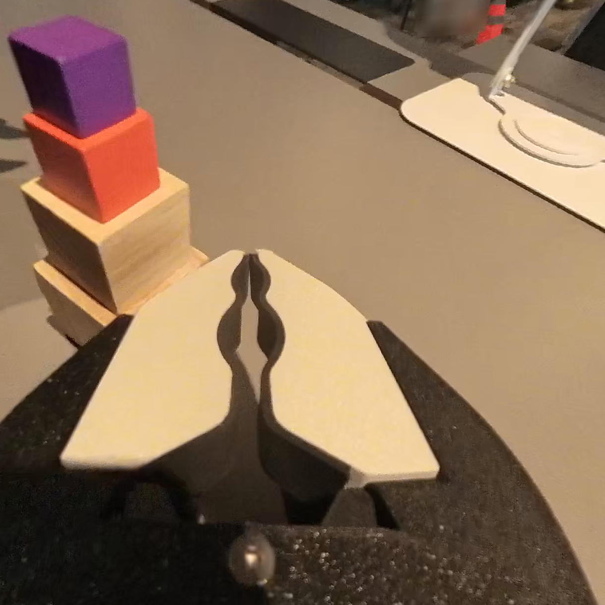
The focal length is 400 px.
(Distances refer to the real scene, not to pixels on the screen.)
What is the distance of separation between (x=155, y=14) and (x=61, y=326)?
17.48 inches

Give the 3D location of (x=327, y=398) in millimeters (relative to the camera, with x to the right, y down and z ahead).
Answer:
(4, 17, 76)

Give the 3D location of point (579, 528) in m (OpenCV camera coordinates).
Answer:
(0.108, 0.089, 0.183)

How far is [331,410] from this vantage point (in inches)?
2.91

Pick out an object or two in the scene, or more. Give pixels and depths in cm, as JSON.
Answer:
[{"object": "purple cube", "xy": [78, 76], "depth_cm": 8.4}]

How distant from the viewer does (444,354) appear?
0.22 m

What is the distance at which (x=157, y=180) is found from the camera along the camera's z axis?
122 millimetres

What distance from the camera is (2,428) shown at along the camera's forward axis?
0.204 ft

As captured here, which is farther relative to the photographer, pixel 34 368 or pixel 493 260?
pixel 493 260

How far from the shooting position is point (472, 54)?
0.84 m

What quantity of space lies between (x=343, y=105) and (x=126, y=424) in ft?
1.21

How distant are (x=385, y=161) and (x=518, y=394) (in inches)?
7.61

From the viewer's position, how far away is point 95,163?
97 mm

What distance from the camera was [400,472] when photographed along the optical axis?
0.219ft

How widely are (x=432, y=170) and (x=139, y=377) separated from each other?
0.31 m

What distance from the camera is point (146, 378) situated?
0.07 metres
